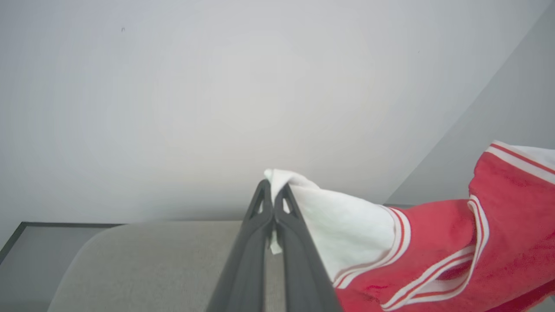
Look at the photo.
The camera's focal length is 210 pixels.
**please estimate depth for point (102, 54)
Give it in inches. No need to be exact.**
It's roughly 15 in from the lens.

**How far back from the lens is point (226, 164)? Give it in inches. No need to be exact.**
25 in or so.

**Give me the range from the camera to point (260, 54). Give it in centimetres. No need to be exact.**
The camera is 39 cm from point (260, 54).

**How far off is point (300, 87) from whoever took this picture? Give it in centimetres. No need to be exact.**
About 45 cm from the camera.

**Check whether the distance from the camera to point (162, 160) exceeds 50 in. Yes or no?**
no

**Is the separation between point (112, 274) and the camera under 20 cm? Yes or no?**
no

